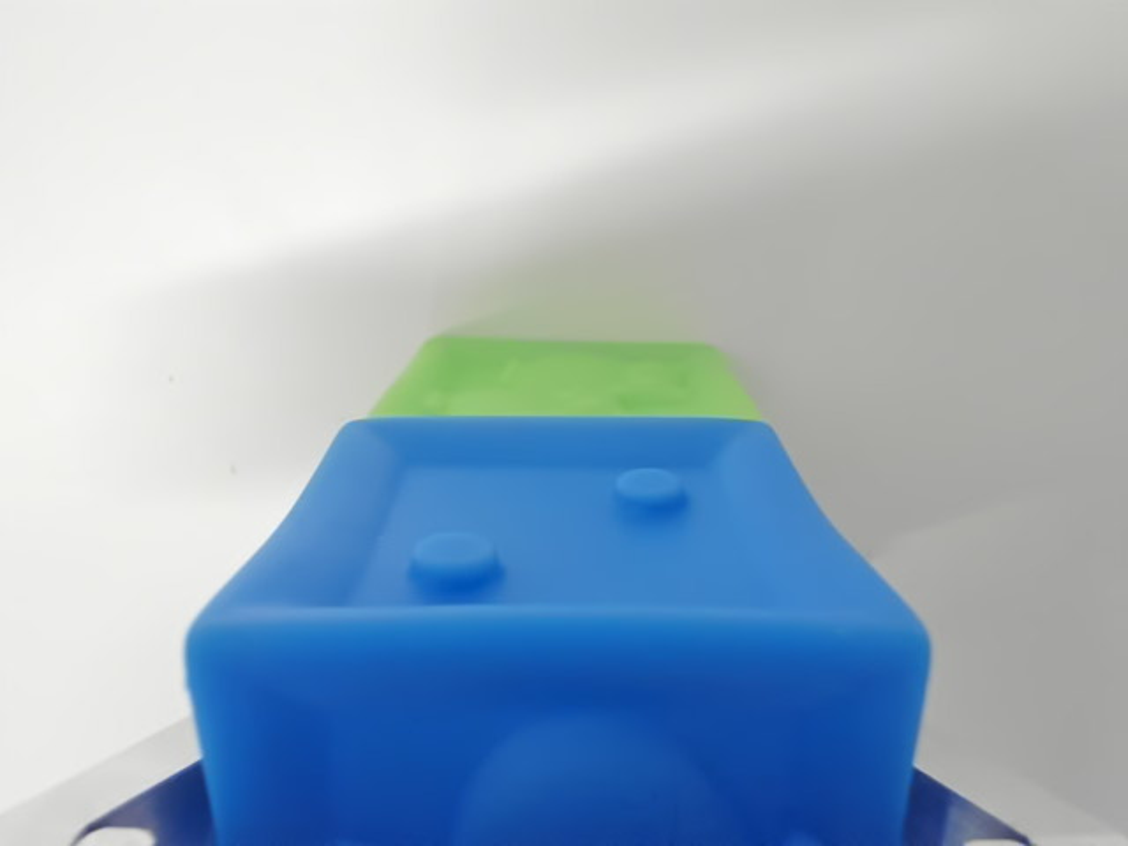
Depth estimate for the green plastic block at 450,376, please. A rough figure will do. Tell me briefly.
I'd say 0.13 m.
